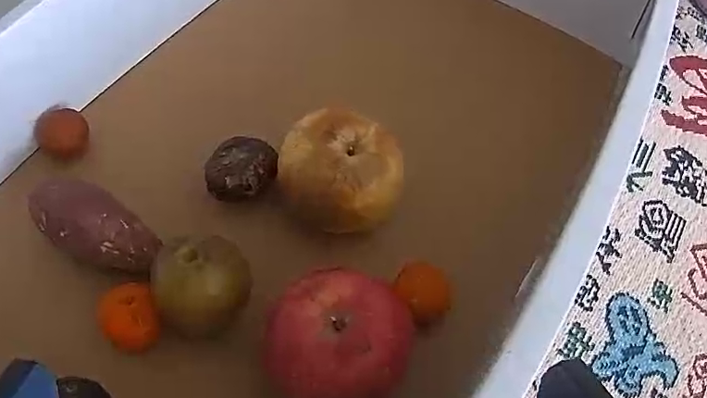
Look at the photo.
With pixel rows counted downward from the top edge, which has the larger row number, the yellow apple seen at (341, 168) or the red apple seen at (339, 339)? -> the red apple
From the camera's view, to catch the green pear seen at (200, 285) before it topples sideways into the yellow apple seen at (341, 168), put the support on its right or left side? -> right
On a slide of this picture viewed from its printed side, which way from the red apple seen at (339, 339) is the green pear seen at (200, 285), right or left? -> left
